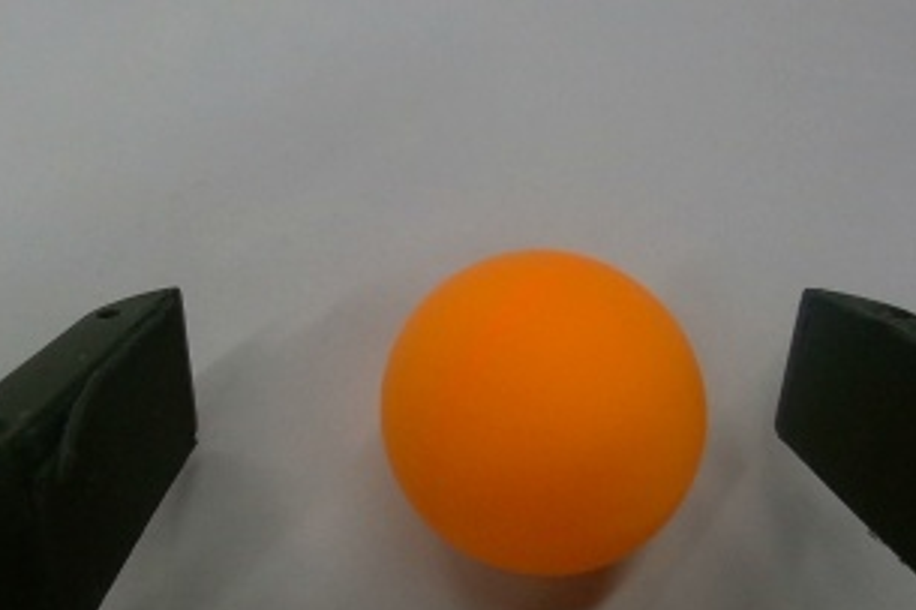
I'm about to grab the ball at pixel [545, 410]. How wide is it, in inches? My estimate is 1.6 in.
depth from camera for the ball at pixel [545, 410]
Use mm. About 72 mm.
